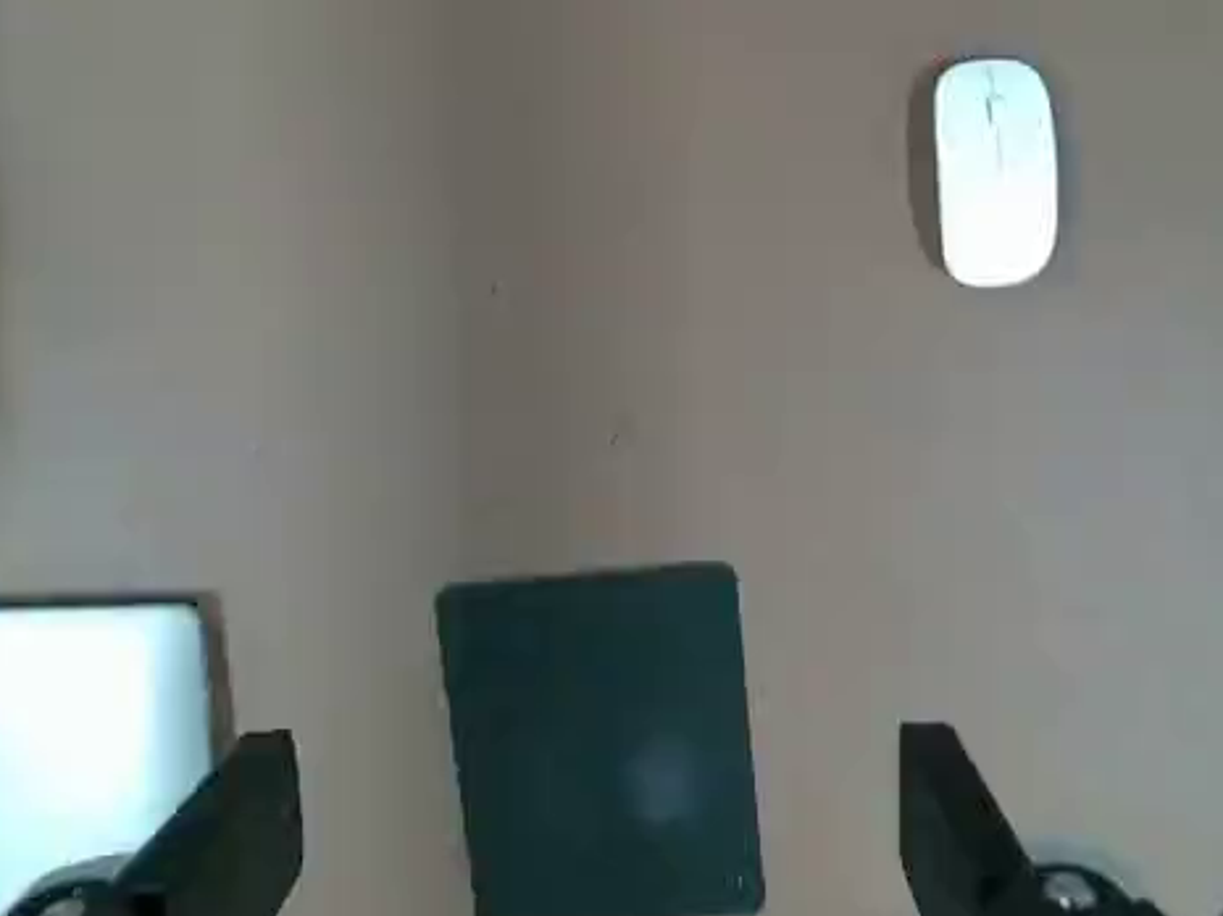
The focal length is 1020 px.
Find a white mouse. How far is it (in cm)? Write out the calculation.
Location: (995, 132)
Edges: (995, 59), (995, 285)
Size in pixels = 285 - 59 = 226 px
Physical size ~ 11.2 cm
Depth = focal length * physical size / size in pixels = 1020 * 11.2 / 226 = 50.5 cm
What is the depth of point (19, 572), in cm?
55.1
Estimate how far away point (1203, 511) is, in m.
0.54
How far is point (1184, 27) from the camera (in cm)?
51.1
